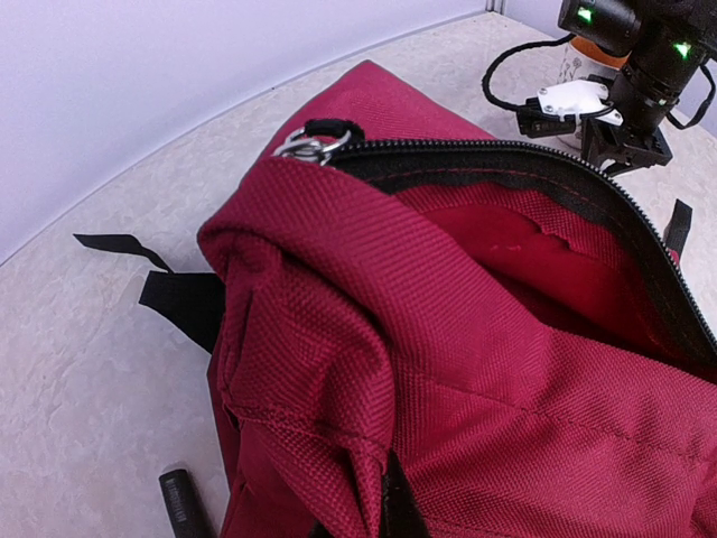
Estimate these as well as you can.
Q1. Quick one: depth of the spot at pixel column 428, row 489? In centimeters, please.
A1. The camera is 9.3 cm from the spot at pixel column 428, row 489.

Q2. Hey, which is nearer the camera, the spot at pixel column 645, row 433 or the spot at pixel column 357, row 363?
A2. Pretty sure it's the spot at pixel column 357, row 363.

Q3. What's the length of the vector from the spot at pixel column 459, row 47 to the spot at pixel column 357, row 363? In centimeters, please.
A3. About 63.8 cm, straight-line.

